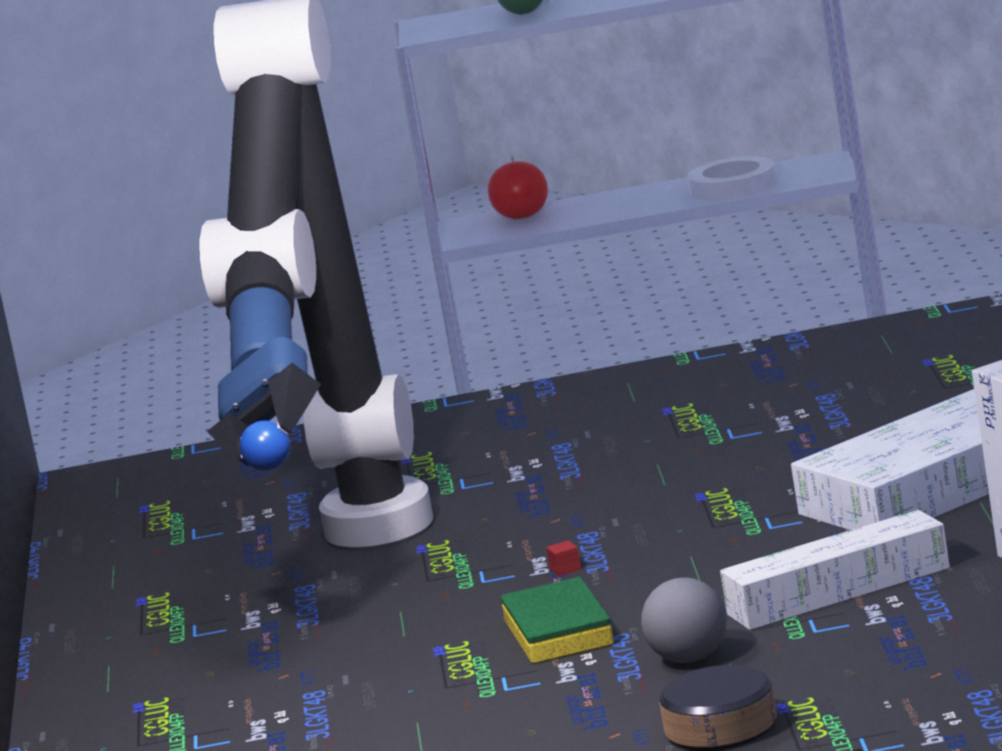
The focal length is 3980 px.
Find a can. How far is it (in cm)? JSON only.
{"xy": [717, 708], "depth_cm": 293.1}
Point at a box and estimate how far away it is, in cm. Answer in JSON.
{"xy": [834, 569], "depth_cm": 317.0}
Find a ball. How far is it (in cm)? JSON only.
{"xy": [684, 620], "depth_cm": 307.5}
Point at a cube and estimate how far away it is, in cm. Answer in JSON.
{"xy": [564, 558], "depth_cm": 333.9}
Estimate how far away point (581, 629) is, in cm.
316.3
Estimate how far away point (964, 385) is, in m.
3.63
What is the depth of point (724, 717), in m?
2.93
